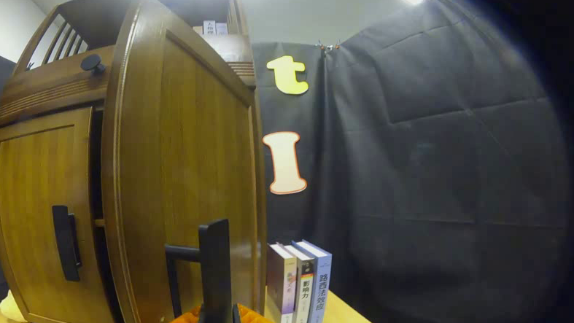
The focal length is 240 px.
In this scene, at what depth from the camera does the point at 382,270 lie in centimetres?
70.2

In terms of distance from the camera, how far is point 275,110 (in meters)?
1.125

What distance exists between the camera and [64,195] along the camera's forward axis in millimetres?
244

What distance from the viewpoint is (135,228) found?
0.114m

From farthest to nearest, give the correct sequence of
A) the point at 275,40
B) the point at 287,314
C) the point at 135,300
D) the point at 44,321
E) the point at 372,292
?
the point at 275,40, the point at 372,292, the point at 287,314, the point at 44,321, the point at 135,300

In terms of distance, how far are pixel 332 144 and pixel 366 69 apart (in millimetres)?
442

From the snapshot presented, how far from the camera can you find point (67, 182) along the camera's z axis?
0.250m

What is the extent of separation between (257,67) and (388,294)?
129.8 cm

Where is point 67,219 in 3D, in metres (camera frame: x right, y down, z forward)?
(-0.318, 0.085, 0.220)

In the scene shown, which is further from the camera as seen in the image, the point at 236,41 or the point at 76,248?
the point at 236,41

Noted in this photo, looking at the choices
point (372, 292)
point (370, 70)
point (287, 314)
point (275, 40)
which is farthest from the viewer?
point (275, 40)

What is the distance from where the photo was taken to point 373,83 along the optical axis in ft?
2.995

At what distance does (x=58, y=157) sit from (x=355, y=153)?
951mm

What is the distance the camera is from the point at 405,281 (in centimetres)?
61.3

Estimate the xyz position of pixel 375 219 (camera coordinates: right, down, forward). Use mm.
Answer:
(335, 219, 790)

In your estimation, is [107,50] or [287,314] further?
[287,314]

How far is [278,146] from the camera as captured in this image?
1.079m

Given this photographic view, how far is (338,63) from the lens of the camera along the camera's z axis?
1124 mm

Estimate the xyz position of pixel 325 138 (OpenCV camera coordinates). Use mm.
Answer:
(194, -133, 1148)

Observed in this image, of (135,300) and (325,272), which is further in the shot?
(325,272)

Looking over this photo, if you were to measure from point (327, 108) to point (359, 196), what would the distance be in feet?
1.780

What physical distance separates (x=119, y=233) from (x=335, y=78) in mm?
1220

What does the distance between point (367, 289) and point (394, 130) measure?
0.662 m
